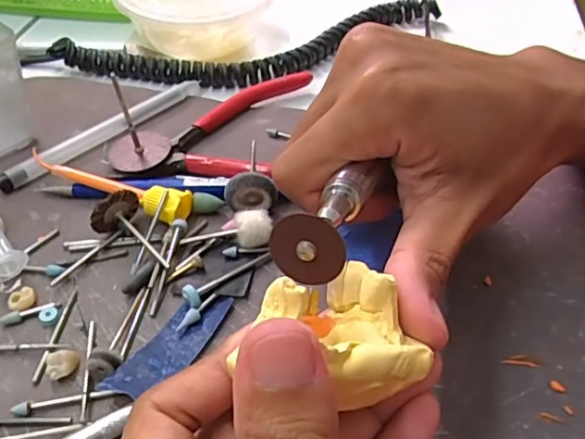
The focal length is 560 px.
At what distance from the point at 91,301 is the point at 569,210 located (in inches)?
9.18

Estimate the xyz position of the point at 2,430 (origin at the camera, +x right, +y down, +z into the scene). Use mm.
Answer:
(-101, 73, 195)

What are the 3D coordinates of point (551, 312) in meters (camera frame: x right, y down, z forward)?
(0.111, 0.040, 0.240)

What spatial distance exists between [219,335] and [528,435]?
12.1 cm

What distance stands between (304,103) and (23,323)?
0.206m

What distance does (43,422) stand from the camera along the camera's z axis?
197mm

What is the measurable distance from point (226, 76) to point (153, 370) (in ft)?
0.657

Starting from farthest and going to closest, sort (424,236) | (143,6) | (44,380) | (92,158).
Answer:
(143,6), (92,158), (44,380), (424,236)

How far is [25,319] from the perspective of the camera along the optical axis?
22.7 centimetres

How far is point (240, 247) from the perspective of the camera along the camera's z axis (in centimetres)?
25.4

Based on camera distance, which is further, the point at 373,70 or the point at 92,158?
the point at 92,158

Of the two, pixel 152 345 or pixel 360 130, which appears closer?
pixel 360 130

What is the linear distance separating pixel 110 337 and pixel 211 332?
4.1cm

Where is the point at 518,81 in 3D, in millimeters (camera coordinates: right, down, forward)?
(84, -51, 207)

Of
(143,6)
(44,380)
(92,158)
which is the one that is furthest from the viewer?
(143,6)

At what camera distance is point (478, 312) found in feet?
0.779

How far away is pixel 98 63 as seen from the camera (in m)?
0.353

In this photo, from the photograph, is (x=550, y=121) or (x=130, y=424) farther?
(x=550, y=121)

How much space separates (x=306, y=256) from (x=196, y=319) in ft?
0.308

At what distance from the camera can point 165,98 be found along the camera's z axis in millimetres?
330

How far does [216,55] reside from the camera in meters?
0.361

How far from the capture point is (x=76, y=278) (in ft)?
0.798

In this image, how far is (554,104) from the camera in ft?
0.701
